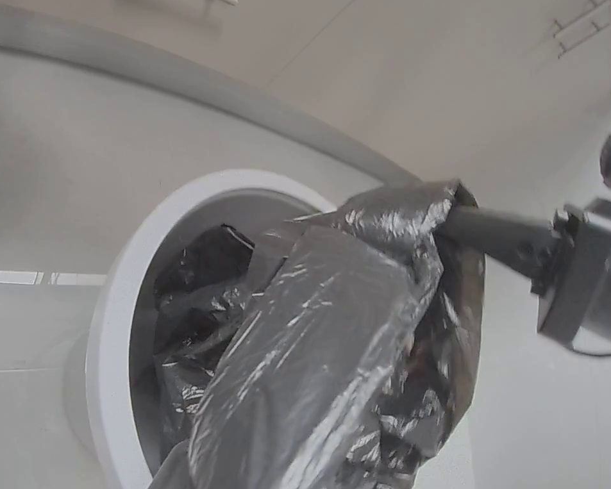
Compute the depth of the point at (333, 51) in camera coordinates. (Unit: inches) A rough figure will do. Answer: Roughly 20 inches.
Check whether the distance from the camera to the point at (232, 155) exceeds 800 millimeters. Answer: No.
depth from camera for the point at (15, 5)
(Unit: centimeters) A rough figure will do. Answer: It's about 25 centimeters away.
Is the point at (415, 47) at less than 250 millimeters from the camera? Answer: No.
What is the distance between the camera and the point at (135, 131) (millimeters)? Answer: The point at (135, 131) sits about 448 millimeters away.
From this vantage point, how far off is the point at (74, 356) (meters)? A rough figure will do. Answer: Roughly 0.27 meters from the viewpoint.
